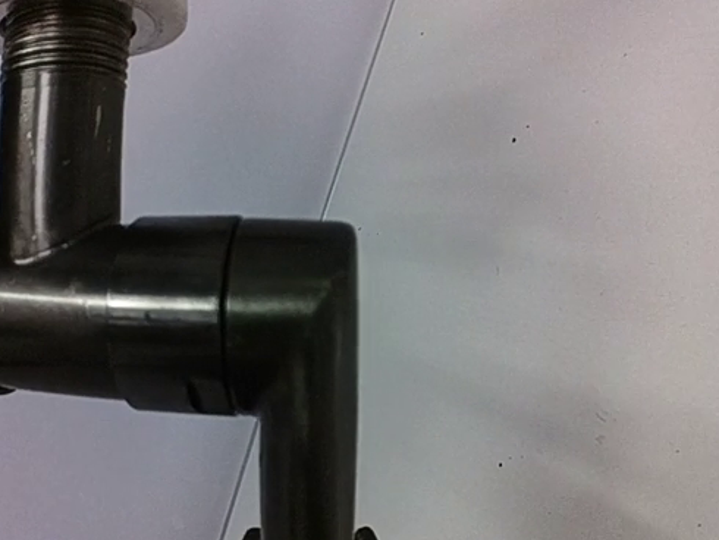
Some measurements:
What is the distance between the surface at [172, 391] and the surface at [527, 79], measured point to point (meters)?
Close to 0.421 meters.
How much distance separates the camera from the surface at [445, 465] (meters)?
It's roughly 0.357 meters from the lens.
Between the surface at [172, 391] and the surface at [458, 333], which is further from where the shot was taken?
I think the surface at [458, 333].
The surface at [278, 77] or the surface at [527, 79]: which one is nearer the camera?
It looks like the surface at [527, 79] is nearer.
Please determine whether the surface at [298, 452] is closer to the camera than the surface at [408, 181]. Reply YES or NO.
YES
